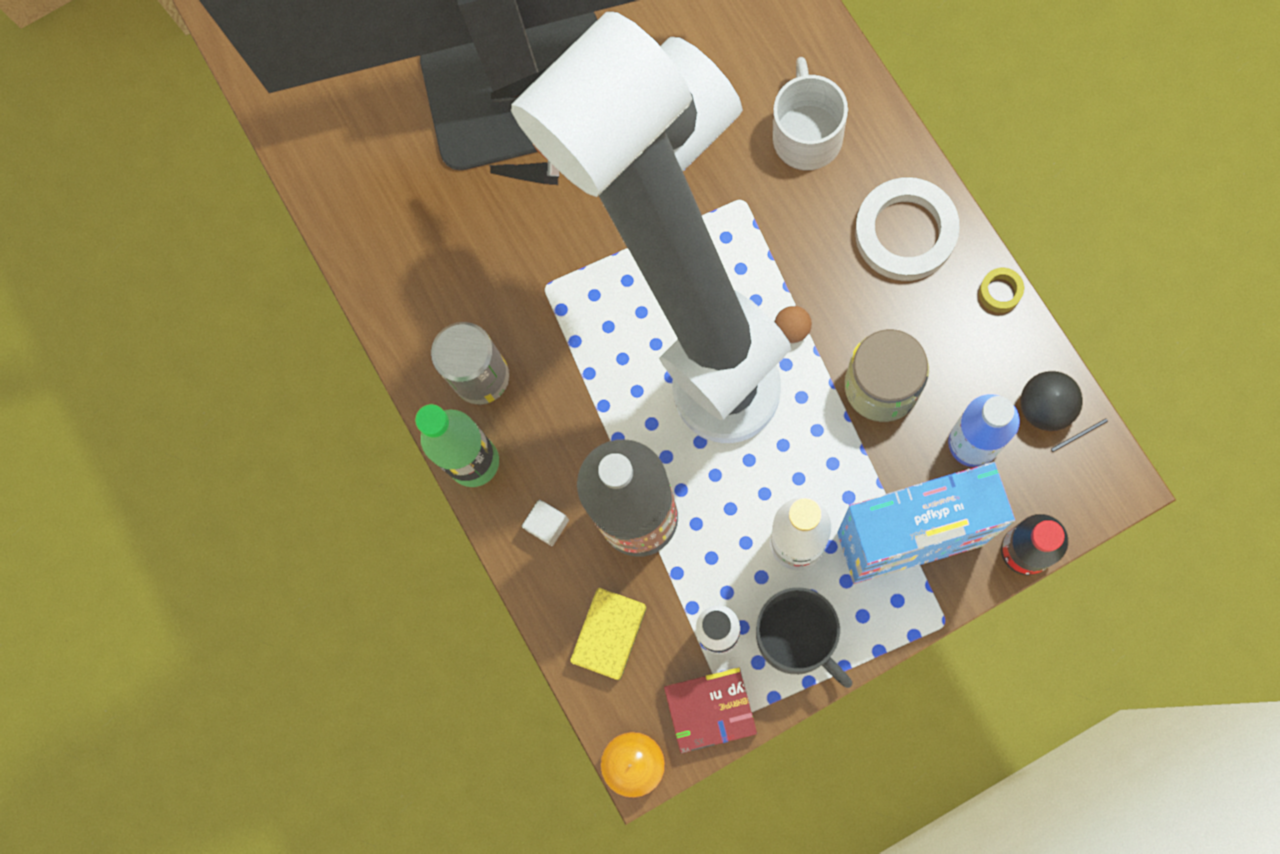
The ball @ (x=794, y=323) is at a depth of 1.65 m.
Depth-wise, of the bottle @ (x=718, y=629) and the point at (x=165, y=501), the nearer is the bottle @ (x=718, y=629).
From the lens, the point at (x=1219, y=72) is about 2.62 m away.
Relative to the camera, the point at (x=682, y=412) sits at a depth of 1.64 m.
From the viewpoint of this photo, the point at (x=698, y=385) is 1.46 m away.
In this image, the depth of the point at (x=696, y=163) is roughly 1.74 m.
